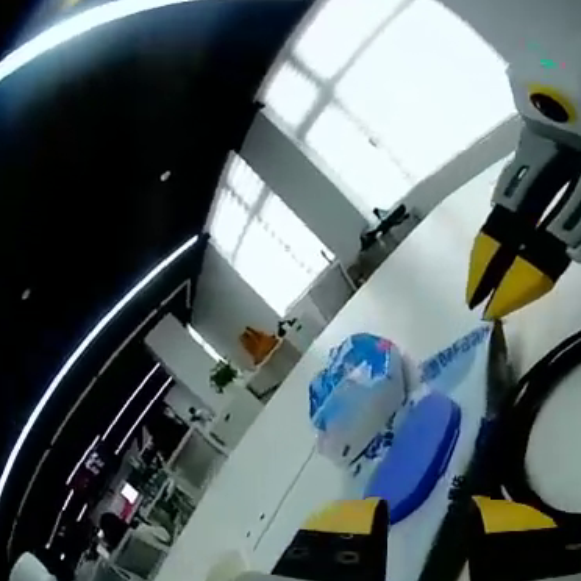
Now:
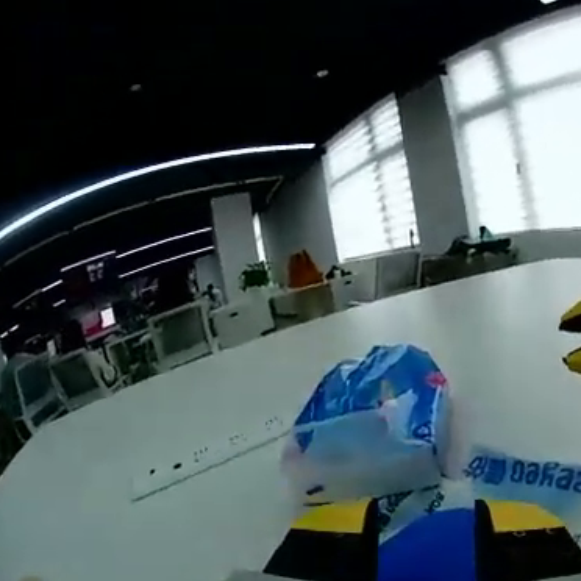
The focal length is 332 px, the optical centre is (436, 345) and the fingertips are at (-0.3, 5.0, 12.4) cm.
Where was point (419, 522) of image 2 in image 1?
[407, 419]
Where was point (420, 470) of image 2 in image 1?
[392, 396]
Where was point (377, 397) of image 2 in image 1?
[345, 373]
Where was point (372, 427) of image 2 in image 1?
[349, 387]
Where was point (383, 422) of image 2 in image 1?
[353, 381]
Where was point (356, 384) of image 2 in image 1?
[330, 374]
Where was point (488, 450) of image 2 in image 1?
[427, 360]
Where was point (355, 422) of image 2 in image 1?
[339, 391]
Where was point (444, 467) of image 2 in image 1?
[406, 387]
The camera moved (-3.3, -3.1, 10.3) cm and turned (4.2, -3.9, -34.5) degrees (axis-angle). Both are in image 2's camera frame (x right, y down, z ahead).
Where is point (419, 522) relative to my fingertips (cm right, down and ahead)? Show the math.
In image 1: (407, 419)
Lens distortion: too large to triangulate
Depth ≈ 14.5 cm
Right of the camera ≈ -0.8 cm
Down from the camera ≈ 8.6 cm
From the fingertips = (right, down, depth) - fingertips = (-0.8, 8.6, 14.5) - (-0.3, 5.0, 12.4) = (-0.5, 3.6, 2.1) cm
If I closed now, would that point be between the fingertips? no
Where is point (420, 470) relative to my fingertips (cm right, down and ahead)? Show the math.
In image 1: (392, 396)
Lens distortion: too large to triangulate
Depth ≈ 17.9 cm
Right of the camera ≈ -0.9 cm
Down from the camera ≈ 7.1 cm
From the fingertips = (right, down, depth) - fingertips = (-0.9, 7.1, 17.9) - (-0.3, 5.0, 12.4) = (-0.6, 2.1, 5.5) cm
If I closed now, would that point be between the fingertips? no
